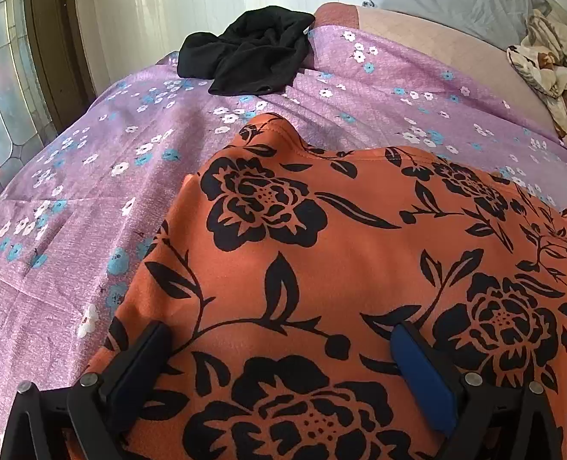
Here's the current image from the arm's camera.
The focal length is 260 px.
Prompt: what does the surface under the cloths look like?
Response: a purple floral sheet, seemingly on a bed

Prompt: How far into the scene is the bed at (x=66, y=211), counting from the camera, in inches? Leave out the unit.
Response: 7.5

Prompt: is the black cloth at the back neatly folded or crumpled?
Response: crumpled in a heap

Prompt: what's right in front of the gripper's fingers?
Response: orange fabric with black flowers

